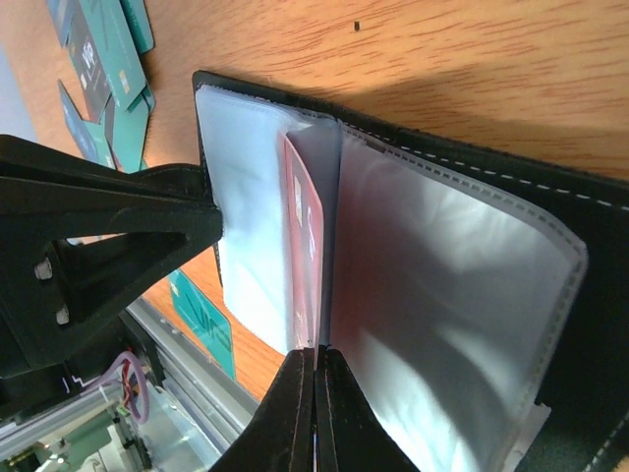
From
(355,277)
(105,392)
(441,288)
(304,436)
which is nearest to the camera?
(304,436)

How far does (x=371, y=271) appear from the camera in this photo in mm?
102

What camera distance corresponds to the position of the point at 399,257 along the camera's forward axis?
0.09m

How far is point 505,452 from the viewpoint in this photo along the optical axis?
0.08 meters

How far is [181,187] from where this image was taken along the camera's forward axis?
0.578 feet

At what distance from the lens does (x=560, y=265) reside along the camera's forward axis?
64mm

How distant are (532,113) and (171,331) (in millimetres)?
376

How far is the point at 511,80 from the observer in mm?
67

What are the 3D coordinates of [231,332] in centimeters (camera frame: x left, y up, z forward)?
(4.5, -5.6, 21.8)

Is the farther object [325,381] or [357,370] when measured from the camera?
[357,370]

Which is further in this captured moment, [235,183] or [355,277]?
[235,183]

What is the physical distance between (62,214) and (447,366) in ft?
0.37

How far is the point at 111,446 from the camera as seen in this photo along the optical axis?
1257 millimetres

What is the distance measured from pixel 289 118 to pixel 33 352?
113mm

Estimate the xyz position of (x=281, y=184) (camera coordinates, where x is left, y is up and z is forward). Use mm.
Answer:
(9, 15, 118)

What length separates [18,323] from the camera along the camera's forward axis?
11.8cm

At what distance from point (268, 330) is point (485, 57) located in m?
0.12
